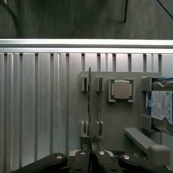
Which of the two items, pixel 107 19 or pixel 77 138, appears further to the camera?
pixel 107 19

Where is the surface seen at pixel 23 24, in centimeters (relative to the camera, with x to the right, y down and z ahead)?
(-54.1, -52.8, 119.4)

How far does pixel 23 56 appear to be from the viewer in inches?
14.09

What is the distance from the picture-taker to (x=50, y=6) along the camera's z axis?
1218 millimetres

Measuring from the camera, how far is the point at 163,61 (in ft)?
1.23

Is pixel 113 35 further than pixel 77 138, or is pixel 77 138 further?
pixel 113 35

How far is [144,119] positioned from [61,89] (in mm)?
217

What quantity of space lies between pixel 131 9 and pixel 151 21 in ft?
0.68

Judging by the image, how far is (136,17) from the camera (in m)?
1.26

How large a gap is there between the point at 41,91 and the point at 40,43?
0.406ft

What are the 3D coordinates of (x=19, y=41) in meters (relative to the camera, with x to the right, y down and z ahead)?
(-0.173, -0.115, 0.359)

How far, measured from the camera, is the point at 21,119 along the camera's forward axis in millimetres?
353

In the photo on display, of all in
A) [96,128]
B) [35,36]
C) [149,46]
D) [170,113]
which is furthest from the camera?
[35,36]

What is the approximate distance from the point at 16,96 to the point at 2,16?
1179mm

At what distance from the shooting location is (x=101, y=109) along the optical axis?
13.99 inches

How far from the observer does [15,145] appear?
1.153ft

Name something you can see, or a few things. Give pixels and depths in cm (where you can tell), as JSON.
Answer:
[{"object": "hard drive", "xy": [169, 108], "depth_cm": 26.3}, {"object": "ram", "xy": [89, 104]}, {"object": "CPU chip", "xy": [122, 89], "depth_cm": 34.5}]

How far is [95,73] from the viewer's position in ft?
1.18
